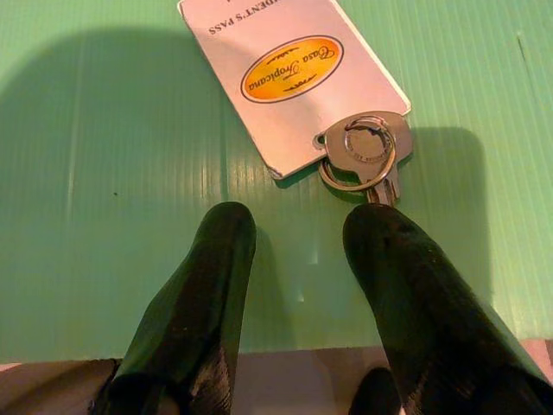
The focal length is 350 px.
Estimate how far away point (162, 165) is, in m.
0.126
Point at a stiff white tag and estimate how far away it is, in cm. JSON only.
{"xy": [285, 69], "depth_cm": 12.3}
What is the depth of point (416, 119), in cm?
11.7
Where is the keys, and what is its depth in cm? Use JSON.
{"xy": [367, 156], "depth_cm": 10.5}
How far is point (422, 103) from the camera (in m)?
0.118
